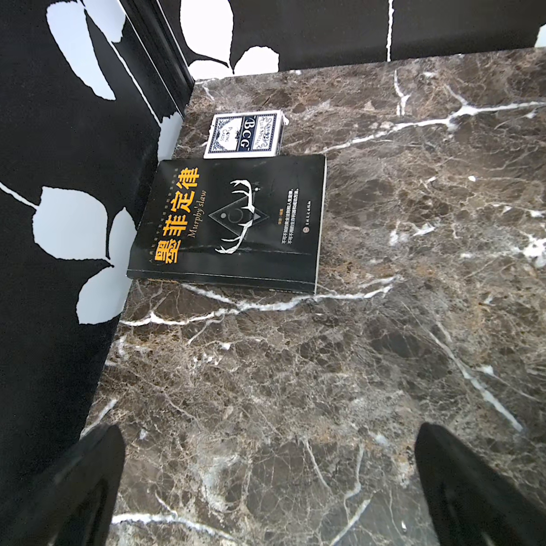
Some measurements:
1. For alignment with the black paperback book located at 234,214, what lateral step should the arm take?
left 0.036 m
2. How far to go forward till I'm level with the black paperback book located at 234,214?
approx. 0.259 m
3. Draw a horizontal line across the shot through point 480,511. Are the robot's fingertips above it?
yes
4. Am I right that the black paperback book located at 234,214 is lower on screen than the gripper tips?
no
